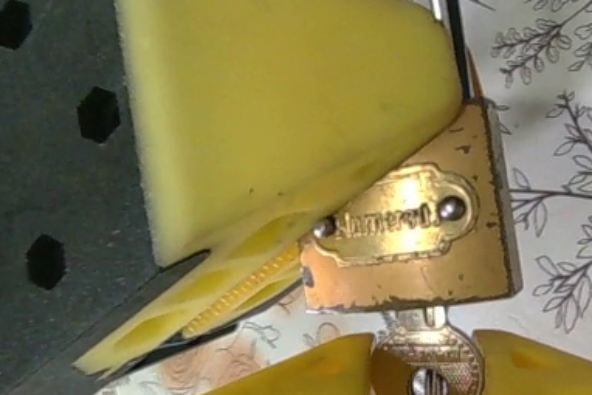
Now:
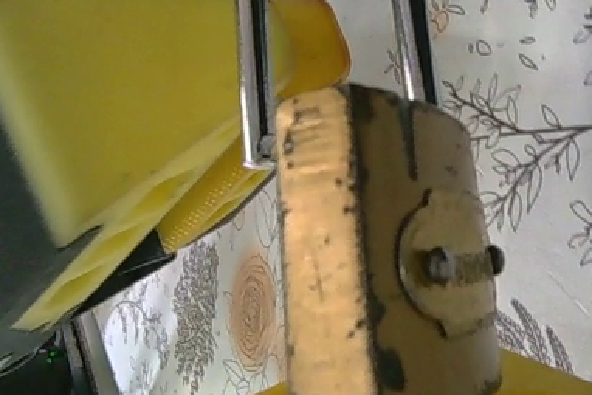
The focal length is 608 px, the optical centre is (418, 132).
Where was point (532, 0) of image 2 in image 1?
[508, 73]
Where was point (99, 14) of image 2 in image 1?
moved
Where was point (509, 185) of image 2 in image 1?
hidden
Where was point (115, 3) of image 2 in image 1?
moved
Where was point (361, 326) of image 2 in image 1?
moved
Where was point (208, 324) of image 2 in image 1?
hidden
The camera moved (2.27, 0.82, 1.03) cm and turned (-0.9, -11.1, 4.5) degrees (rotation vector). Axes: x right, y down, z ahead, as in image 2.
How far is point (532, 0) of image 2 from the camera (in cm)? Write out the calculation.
In image 1: (508, 73)
Lens distortion: small
Without the rotation = (508, 73) rotated by (0.9, 11.1, -4.5) degrees = (628, 48)
Shift in x = 628 - 532 = 96 px
Pixels from centre = 628 - 418 = 210 px
Depth = (focal length * move right - pixels from centre * move ahead) / shift = (608 * 2.27 - 210 * 1.03) / 96 = (1380.16 - 216.3) / 96 = 1163.86 / 96 = 12.1 cm
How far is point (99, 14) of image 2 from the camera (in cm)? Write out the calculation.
In image 1: it moved, so can't triangulate
Depth by eye ≈ 7.7 cm
